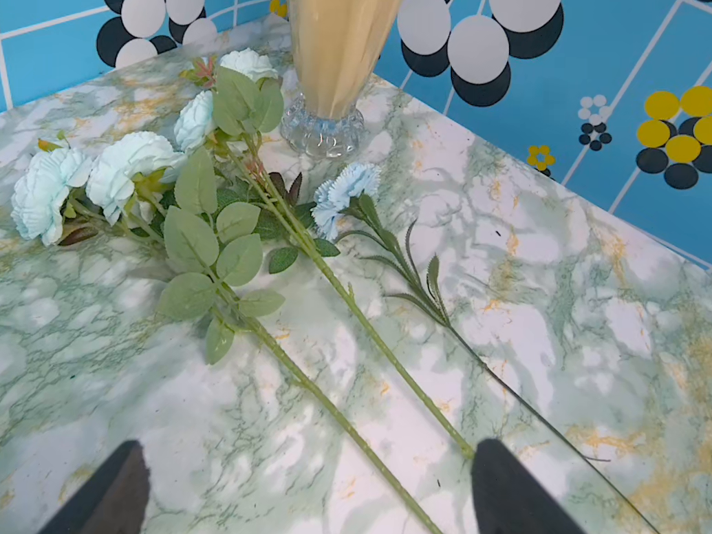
The Euclidean distance from the gripper fingertips to the stem @ <254, 326> is 0.24 metres.
Laterally, the bloom @ <56, 171> lies away from the gripper tips by 0.19 metres left.
The bloom @ <56, 171> has a depth from the camera of 0.35 metres.
